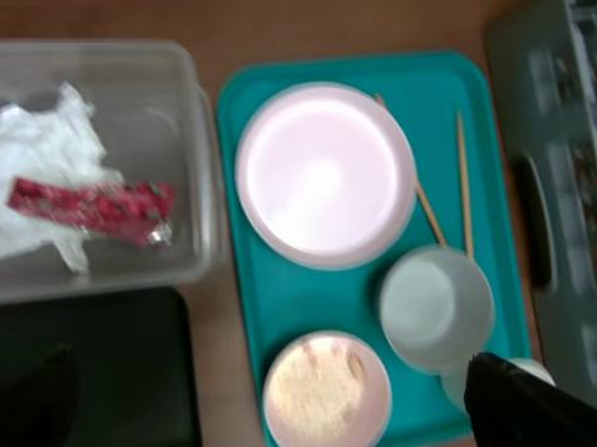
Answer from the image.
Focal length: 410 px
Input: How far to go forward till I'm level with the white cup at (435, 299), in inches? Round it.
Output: 11 inches
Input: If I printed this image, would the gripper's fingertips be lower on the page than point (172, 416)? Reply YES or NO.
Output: NO
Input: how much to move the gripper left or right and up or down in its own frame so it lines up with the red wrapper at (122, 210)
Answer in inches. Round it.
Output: left by 5 inches and down by 3 inches
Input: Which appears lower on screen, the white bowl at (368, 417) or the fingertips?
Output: the white bowl at (368, 417)
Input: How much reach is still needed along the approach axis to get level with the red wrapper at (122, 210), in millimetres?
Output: 254 millimetres
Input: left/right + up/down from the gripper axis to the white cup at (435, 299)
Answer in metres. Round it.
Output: right by 0.17 metres and down by 0.19 metres
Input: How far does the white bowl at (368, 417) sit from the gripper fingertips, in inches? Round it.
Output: 14 inches
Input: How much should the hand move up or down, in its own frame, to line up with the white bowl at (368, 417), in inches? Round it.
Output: down by 11 inches
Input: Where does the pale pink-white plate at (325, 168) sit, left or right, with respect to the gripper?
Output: right
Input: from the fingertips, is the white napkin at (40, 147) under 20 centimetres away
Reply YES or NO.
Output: NO
